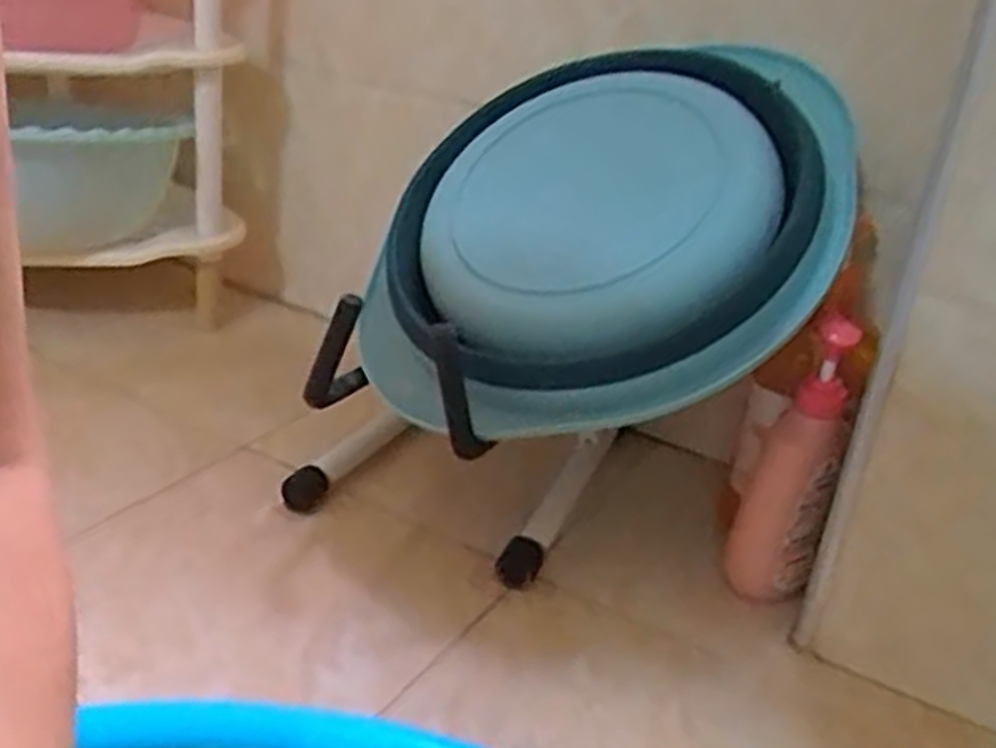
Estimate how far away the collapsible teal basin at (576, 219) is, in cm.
77.5
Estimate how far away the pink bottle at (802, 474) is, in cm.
77.6
